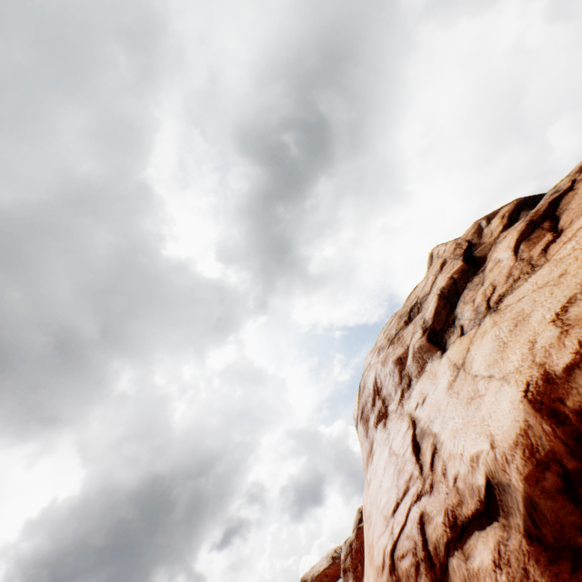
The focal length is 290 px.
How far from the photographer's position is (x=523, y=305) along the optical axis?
5.71 metres

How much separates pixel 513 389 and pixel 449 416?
2210 mm

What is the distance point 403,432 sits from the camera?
880 cm

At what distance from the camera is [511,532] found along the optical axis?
4.20 m

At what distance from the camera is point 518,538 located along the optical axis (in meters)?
4.06

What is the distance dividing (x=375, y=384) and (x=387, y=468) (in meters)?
4.29

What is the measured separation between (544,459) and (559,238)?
15.2 ft

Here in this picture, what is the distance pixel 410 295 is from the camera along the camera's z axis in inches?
699

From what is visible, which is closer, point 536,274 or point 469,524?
point 469,524

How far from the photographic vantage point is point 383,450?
385 inches

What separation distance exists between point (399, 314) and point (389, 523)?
9.74 meters

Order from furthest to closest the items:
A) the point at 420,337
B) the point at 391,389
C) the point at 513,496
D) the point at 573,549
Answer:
1. the point at 391,389
2. the point at 420,337
3. the point at 513,496
4. the point at 573,549

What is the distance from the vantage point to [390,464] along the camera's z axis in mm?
8586

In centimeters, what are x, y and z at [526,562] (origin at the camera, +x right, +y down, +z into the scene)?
(309, 356, 381)

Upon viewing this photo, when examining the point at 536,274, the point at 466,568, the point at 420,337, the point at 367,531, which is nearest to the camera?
the point at 466,568

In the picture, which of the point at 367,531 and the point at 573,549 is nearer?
the point at 573,549

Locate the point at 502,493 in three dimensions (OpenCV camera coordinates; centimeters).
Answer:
(318, 304, 438)

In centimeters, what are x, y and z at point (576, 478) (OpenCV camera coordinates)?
(362, 238, 369)

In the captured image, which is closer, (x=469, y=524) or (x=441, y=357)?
(x=469, y=524)

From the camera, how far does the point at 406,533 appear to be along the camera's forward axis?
608cm

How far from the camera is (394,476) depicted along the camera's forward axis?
7.89 metres

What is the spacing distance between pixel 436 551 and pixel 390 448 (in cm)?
399

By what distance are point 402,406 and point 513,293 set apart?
5311 millimetres
